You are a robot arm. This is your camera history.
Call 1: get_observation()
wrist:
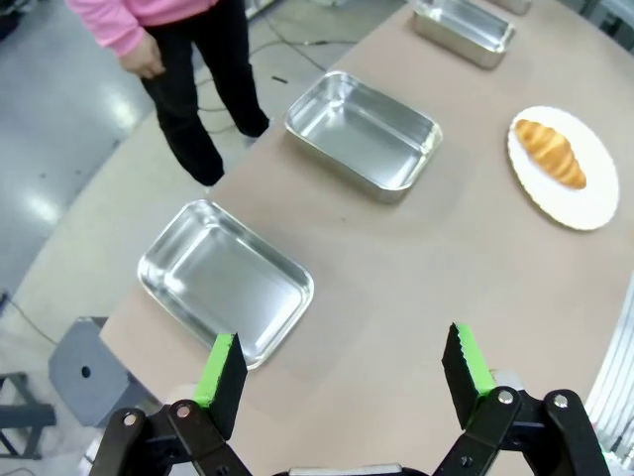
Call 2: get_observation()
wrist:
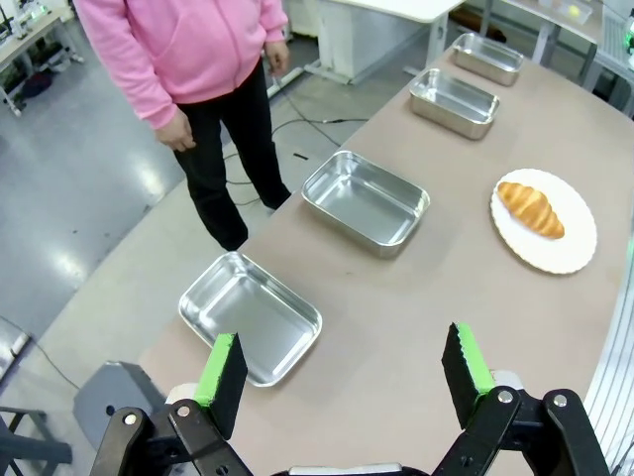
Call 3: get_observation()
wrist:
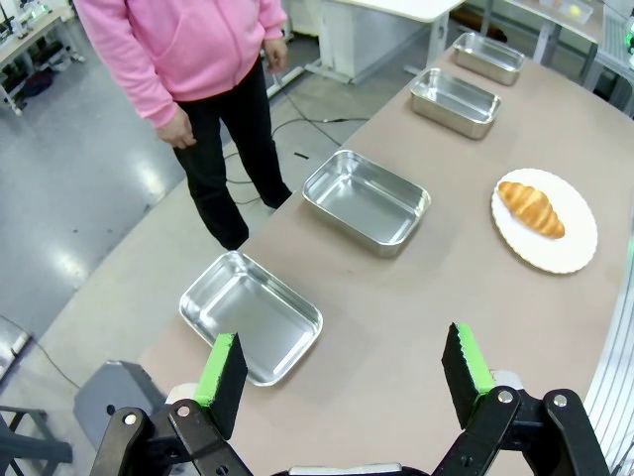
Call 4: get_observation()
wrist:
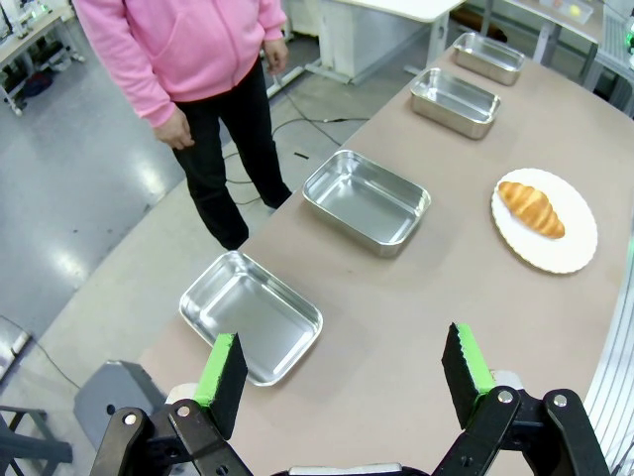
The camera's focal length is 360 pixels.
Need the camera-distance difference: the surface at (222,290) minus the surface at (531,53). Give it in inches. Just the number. -81.3
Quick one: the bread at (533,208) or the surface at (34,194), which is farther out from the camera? surface at (34,194)
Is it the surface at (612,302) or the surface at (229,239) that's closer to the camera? surface at (612,302)
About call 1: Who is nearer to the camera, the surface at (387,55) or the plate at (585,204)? plate at (585,204)
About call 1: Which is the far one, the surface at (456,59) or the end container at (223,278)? surface at (456,59)
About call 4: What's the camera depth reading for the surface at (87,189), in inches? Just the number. 79.0
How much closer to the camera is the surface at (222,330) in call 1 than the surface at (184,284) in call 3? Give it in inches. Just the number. 47.4
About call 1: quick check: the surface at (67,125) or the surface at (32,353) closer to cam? surface at (32,353)
